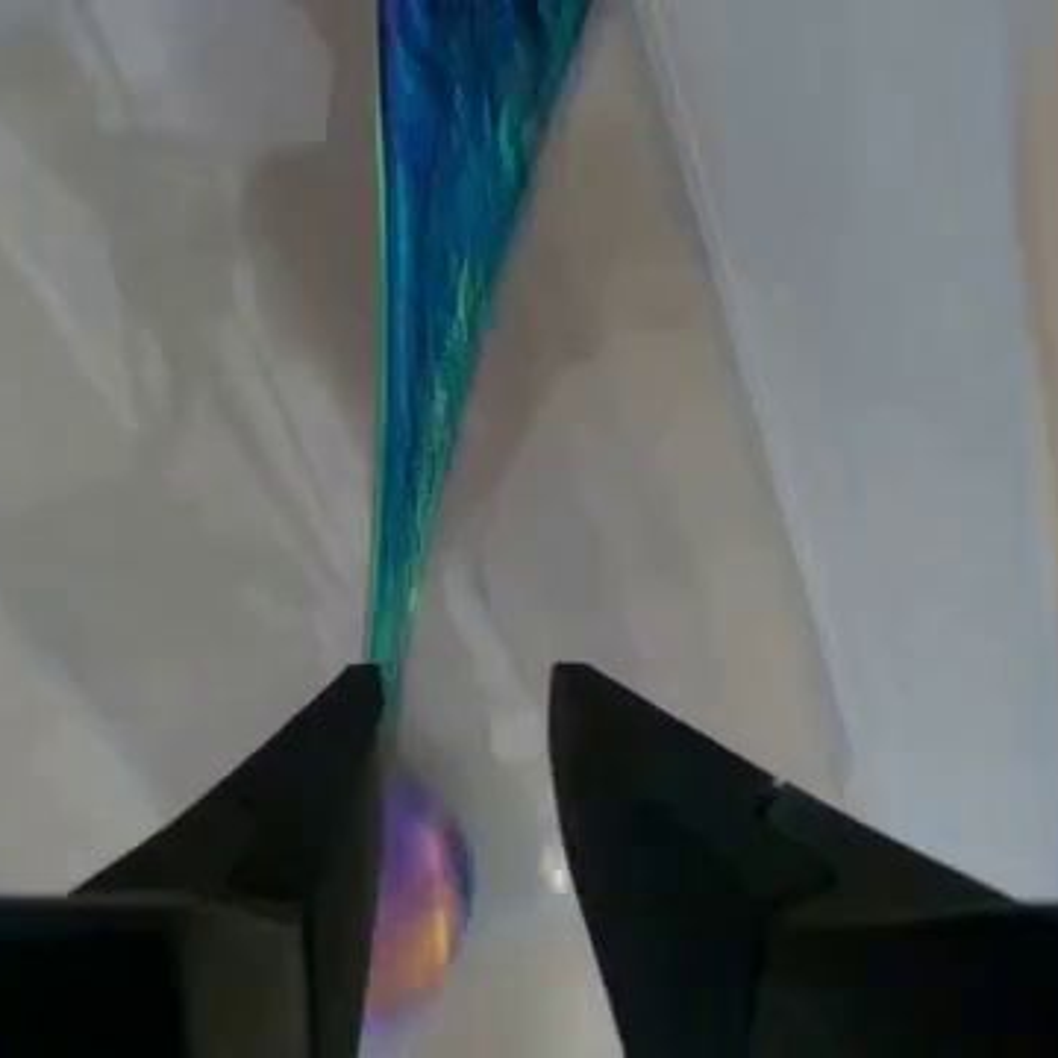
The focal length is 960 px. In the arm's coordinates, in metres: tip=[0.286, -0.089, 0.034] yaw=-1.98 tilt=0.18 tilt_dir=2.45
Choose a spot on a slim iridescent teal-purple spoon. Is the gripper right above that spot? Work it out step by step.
Slim iridescent teal-purple spoon: pixel (445, 265)
Going straight down, the gripper lands at: (474, 528)
Gap right in the picture ~ -0.007 m
Gap up in the picture ~ 0.043 m
Picture right, in the arm's axes = (cos(yaw), sin(yaw)) = (cos(-1.98), sin(-1.98)) = (-0.398, -0.917)
Picture up, in the arm's axes = (-sin(yaw), cos(yaw)) = (0.917, -0.398)
Move = gap right * picture right + gap up * picture up = -0.007 * (-0.398, -0.917) + 0.043 * (0.917, -0.398) = (0.042, -0.011) m
New position = tip + move = (0.286, -0.089) + (0.042, -0.011) = (0.328, -0.100) m
Length of the move = sqrt(0.042**2 + (-0.011)**2) = 0.043 m
Lined up (within 0.02 m)? 0.043 >= 0.02, so no
